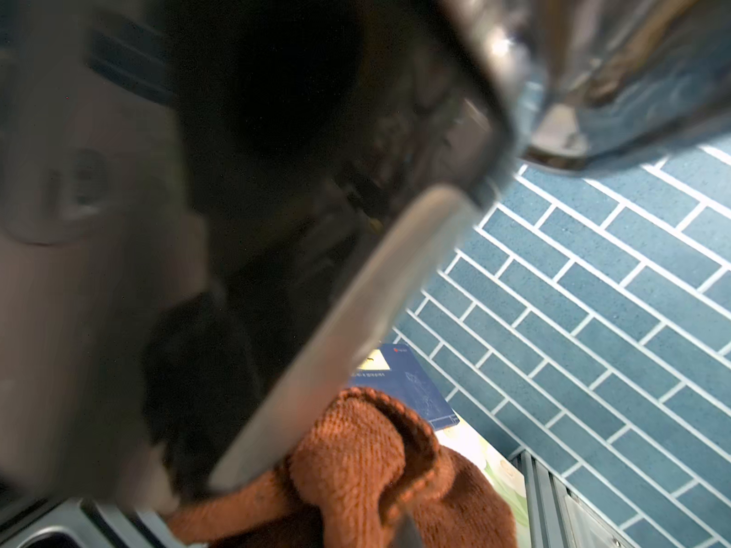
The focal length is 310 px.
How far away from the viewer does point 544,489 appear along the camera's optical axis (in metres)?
0.405

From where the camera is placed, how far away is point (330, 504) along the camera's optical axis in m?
0.059

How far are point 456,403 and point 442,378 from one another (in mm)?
44

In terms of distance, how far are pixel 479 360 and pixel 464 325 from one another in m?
0.057

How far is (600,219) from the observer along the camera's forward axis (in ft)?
1.365

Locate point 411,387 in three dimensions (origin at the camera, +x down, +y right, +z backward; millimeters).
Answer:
(139, 59, -389)

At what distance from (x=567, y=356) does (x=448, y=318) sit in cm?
17.1

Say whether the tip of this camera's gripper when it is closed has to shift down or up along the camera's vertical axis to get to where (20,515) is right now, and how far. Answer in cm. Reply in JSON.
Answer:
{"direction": "down", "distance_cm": 3.0}

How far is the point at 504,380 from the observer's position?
474mm

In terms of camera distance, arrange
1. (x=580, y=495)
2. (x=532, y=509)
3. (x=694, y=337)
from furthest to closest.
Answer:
1. (x=580, y=495)
2. (x=694, y=337)
3. (x=532, y=509)

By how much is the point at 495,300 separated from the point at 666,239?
210 mm

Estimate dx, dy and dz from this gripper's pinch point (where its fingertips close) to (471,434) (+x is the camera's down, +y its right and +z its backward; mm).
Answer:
(150, 146, -317)

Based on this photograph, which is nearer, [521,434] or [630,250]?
[630,250]

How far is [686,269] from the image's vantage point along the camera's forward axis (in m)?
0.387

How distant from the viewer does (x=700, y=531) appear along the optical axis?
394 millimetres

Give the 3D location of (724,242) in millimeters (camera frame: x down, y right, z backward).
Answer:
(-35, 424, -374)

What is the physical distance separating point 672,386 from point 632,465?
118 mm

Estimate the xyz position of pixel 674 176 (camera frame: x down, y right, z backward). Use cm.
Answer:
(-11.0, 37.4, -38.6)

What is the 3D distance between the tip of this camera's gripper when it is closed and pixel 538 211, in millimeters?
448

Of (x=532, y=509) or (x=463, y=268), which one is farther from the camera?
(x=463, y=268)

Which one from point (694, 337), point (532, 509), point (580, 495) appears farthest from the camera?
point (580, 495)

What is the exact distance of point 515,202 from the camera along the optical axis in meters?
0.452

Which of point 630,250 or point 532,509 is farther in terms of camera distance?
point 630,250

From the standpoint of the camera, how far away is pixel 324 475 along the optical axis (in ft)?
0.204

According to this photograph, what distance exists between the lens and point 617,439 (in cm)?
42.4

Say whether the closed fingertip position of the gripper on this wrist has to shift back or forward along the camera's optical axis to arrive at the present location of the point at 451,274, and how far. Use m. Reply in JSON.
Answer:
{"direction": "forward", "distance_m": 0.401}

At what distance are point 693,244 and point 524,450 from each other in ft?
1.116
